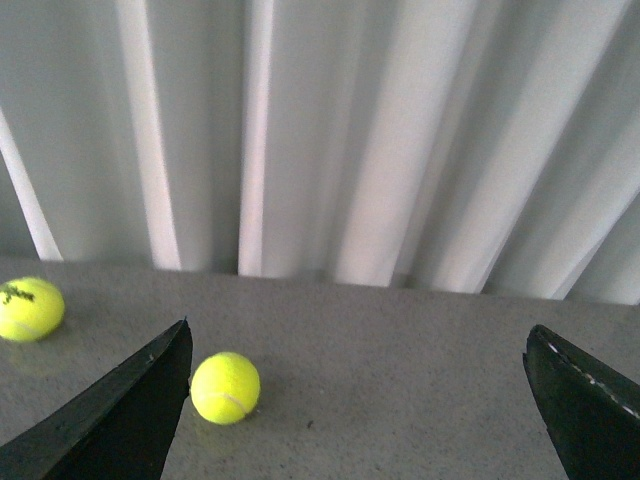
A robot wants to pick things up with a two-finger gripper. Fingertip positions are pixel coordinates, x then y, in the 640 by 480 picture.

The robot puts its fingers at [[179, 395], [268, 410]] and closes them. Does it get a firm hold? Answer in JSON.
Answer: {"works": true}

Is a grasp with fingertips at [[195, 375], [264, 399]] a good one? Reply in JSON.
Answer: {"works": true}

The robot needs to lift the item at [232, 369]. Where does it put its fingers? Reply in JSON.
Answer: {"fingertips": [[182, 393], [270, 389]]}

